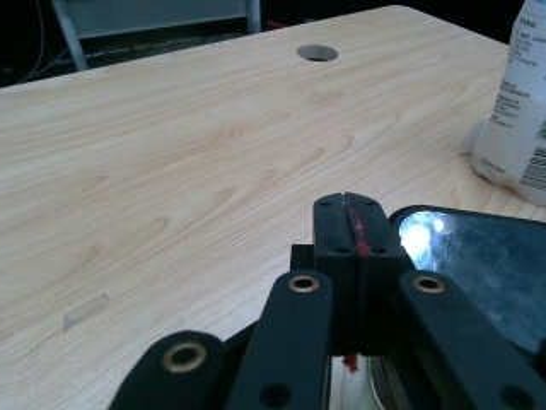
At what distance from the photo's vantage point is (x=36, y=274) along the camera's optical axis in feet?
0.709

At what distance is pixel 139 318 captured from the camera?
19.6cm

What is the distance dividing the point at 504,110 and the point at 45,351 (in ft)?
0.971

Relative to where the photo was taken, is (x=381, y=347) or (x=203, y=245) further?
(x=203, y=245)

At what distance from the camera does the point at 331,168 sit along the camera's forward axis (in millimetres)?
284

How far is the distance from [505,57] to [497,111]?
29.0cm

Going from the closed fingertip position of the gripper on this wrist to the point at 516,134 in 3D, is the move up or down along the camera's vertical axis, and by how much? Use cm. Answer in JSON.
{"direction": "up", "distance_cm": 5.5}

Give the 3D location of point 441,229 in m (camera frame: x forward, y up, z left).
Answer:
(0.130, -0.009, -0.061)

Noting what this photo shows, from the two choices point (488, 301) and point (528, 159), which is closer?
point (488, 301)

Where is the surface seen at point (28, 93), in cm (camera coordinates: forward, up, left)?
(35.5, 10.1, 22.0)

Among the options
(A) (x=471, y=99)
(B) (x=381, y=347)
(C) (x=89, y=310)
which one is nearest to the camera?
(B) (x=381, y=347)

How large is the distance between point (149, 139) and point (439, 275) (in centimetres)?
27.9

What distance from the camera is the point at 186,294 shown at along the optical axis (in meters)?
0.206

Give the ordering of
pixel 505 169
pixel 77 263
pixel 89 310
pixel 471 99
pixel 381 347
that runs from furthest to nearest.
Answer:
pixel 471 99
pixel 505 169
pixel 77 263
pixel 89 310
pixel 381 347

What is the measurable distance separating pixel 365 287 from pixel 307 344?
2.9cm

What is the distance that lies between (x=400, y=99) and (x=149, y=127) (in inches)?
9.40

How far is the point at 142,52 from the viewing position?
4.925ft

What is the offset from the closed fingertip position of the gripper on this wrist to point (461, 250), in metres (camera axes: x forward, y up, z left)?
(0.010, -0.008, -0.045)

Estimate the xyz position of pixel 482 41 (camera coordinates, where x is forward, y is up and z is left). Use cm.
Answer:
(48.3, 22.5, -28.8)

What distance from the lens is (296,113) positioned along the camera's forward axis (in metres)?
0.340

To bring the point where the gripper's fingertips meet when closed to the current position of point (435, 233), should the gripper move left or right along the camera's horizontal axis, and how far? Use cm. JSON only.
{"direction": "right", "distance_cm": 3.8}

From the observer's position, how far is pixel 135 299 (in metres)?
0.204

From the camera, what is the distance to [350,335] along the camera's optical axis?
0.083 metres

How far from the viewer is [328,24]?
508 mm

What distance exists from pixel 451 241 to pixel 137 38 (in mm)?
1613

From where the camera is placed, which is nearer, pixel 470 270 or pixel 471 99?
pixel 470 270

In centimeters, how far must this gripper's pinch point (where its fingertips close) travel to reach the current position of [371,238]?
2.7
